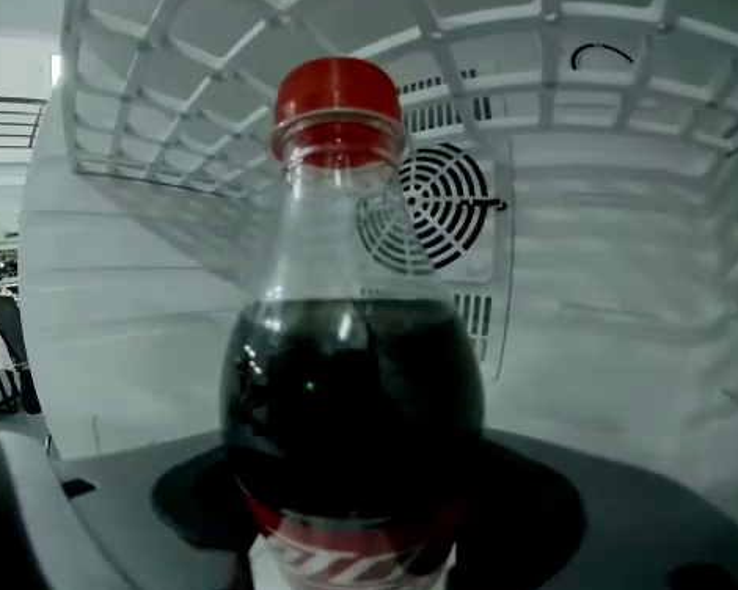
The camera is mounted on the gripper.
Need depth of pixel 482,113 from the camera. 11.8 centimeters
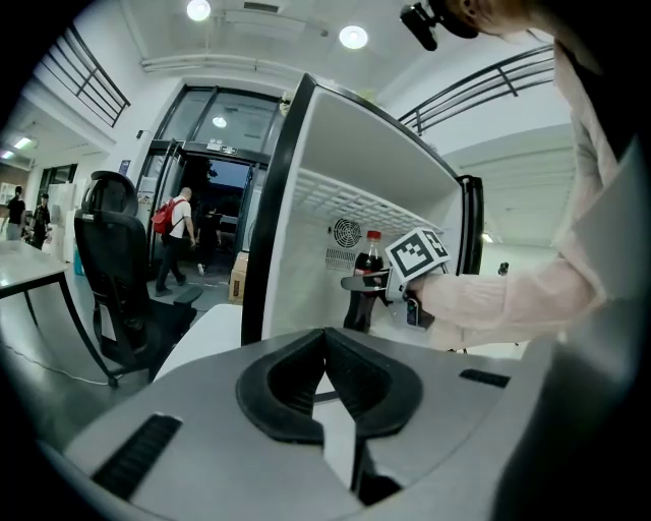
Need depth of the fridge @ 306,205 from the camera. 32.5 centimeters
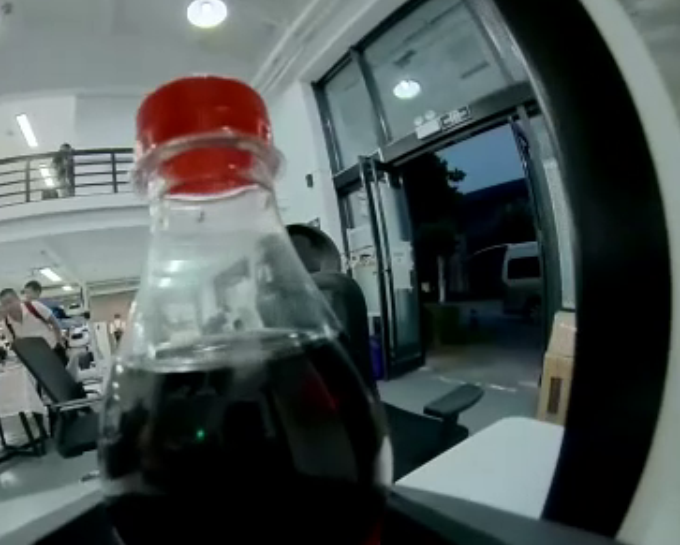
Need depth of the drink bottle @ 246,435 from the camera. 4.6 centimeters
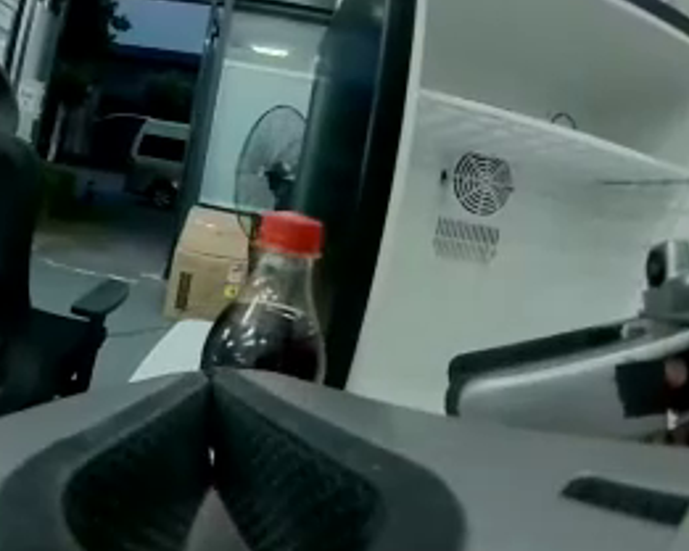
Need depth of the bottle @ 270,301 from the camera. 18.5 centimeters
